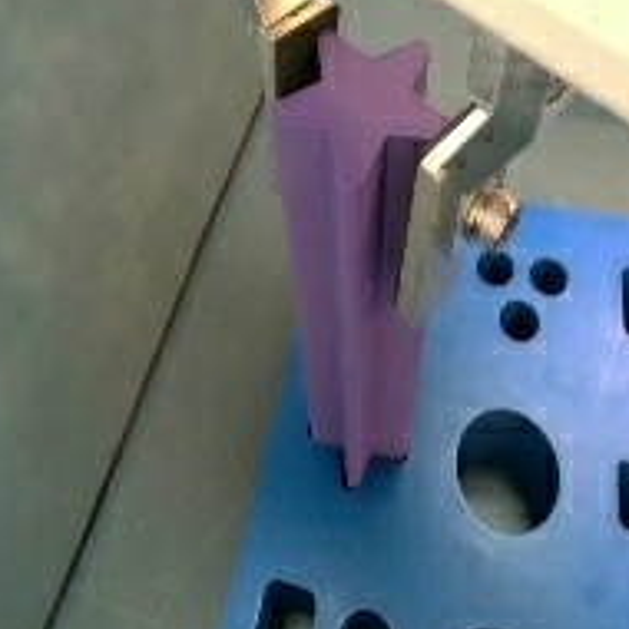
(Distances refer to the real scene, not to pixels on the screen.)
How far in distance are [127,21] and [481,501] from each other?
318 mm

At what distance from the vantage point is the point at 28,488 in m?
0.269

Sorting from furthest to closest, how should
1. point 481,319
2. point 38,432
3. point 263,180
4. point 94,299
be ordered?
point 263,180
point 94,299
point 38,432
point 481,319

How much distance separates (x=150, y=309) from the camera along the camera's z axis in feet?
1.083

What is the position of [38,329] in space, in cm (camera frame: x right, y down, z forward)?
(-15.1, 0.6, 28.5)

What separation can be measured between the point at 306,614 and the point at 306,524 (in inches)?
1.74

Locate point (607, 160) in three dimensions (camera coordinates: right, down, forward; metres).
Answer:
(0.203, -0.080, 0.355)

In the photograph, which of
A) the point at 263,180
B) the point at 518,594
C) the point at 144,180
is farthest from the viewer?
the point at 263,180

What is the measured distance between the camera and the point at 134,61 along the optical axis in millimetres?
351

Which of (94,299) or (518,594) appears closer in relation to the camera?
(518,594)

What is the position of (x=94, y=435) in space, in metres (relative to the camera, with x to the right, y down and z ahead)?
(-0.125, 0.052, 0.295)

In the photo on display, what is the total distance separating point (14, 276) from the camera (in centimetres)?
28.2

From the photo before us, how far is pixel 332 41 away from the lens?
0.454ft

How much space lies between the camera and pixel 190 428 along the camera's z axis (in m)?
0.307

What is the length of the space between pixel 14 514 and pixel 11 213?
0.398ft

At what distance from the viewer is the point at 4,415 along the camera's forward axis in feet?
0.878

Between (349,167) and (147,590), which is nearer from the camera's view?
(349,167)

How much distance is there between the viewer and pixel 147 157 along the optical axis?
345 millimetres

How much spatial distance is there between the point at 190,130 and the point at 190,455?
17.5 centimetres

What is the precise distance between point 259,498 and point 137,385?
123 mm

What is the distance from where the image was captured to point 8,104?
29.6cm

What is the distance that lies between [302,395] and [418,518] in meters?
0.070

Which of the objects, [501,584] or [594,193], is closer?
[501,584]
